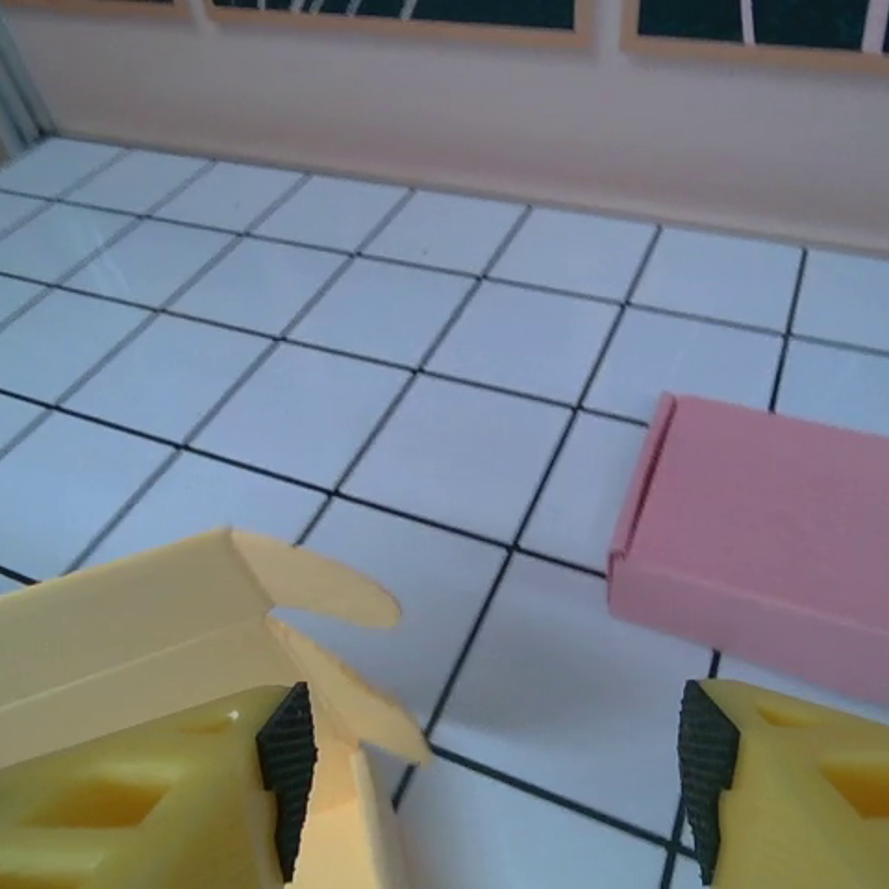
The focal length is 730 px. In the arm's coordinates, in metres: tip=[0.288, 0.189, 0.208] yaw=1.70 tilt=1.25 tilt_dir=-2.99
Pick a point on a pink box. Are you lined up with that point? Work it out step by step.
Pink box: pixel (823, 556)
Spot straight below the gripper: below the picture
Offset right in the picture ≈ 0.121 m
Offset up in the picture ≈ 0.132 m
Picture right, in the arm's axes = (cos(yaw), sin(yaw)) = (cos(1.70), sin(1.70)) = (-0.129, 0.992)
Picture up, in the arm's axes = (-sin(yaw), cos(yaw)) = (-0.992, -0.129)
Move = offset right × picture right + offset up × picture up = 0.121 × (-0.129, 0.992) + 0.132 × (-0.992, -0.129) = (-0.147, 0.103) m
Target = tip + move = (0.288, 0.189) + (-0.147, 0.103) = (0.141, 0.292) m
Distance to move = √((-0.147)² + 0.103²) = 0.179 m
Lined up (within 0.02 m)? 0.179 ≥ 0.02, so no
